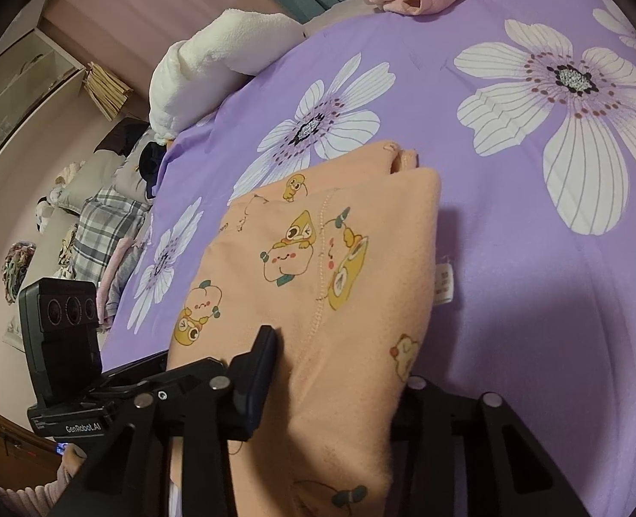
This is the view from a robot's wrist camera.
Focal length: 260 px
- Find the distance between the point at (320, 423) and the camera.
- Approximately 7.0 cm
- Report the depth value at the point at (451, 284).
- Approximately 10.3 cm
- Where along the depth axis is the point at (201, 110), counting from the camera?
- Approximately 49.0 cm
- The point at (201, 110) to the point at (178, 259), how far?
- Approximately 37.5 cm
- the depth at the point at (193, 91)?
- Approximately 42.3 cm
